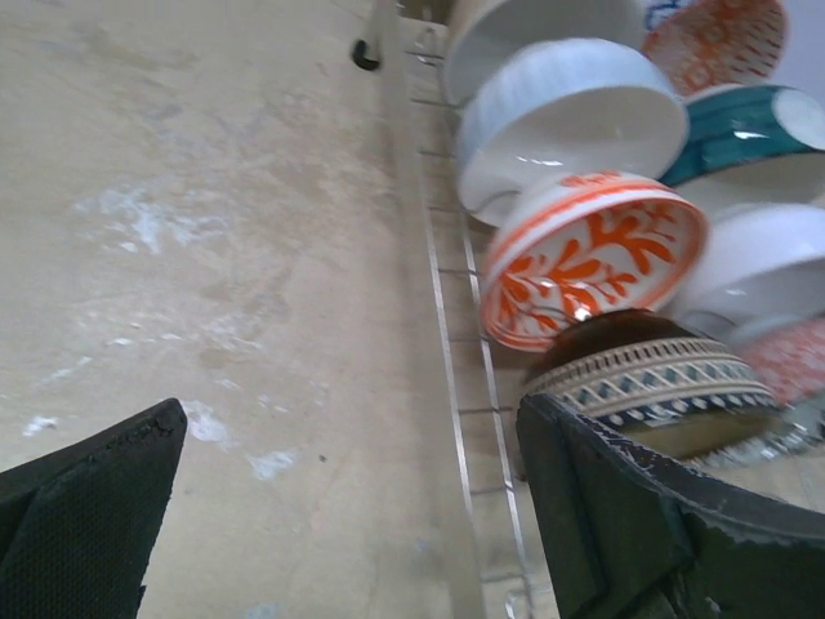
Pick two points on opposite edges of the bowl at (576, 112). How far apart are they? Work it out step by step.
Physical size ≈ 10.7 cm
Edge pixels: (457, 152), (670, 88)
Size in the image = √((670 − 457)² + (152 − 88)²) = 222 px
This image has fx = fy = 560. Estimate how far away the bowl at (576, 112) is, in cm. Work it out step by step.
Distance = focal length × physical size / size in the image = 560 × 10.7 / 222 = 27.0 cm
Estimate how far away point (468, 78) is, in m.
0.348
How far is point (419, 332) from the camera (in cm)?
33.2
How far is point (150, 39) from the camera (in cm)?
34.3
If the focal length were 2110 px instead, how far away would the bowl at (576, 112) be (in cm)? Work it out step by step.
Distance = focal length × physical size / size in the image = 2110 × 10.7 / 222 = 101.7 cm
